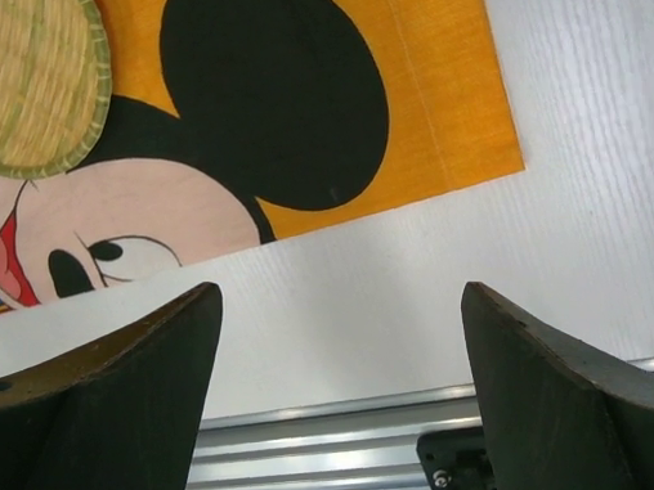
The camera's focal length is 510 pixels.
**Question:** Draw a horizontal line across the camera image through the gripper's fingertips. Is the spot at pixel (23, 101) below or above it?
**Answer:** In the camera image, the spot at pixel (23, 101) is above the gripper's fingertips.

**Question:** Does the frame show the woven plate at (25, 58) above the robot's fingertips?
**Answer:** Yes.

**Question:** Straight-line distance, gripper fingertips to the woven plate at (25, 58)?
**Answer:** Measured at the fingertips, my distance to the woven plate at (25, 58) is 314 millimetres.

